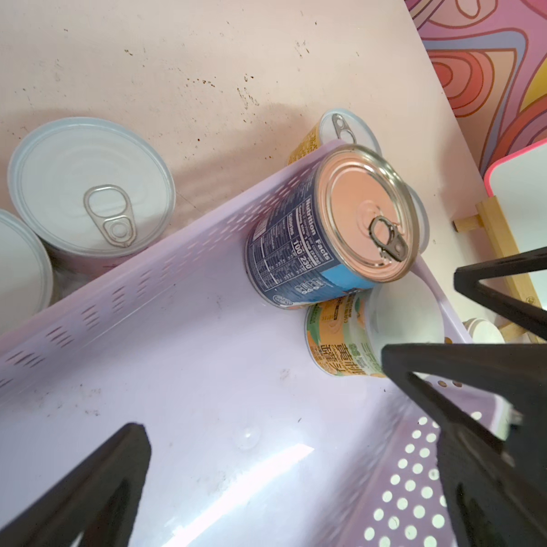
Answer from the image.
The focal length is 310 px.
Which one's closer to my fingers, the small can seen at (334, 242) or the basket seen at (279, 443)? the small can
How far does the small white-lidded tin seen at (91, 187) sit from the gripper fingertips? 155 mm
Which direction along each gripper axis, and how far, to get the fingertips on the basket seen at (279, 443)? left: 9 mm; down: 133 mm; forward: 93 mm
